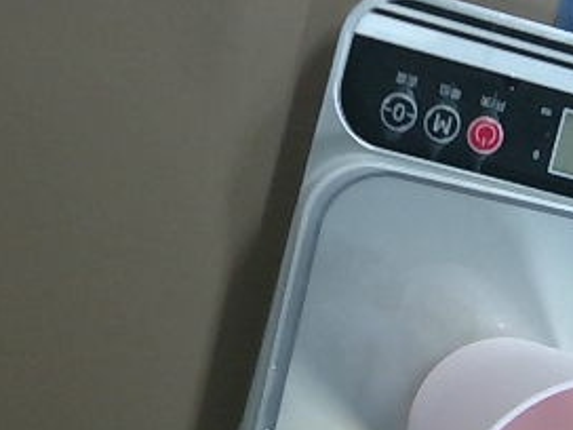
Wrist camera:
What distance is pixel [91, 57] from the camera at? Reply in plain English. That's 319 mm.
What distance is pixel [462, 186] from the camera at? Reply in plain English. That's 298 mm.
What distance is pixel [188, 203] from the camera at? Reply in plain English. That's 328 mm.
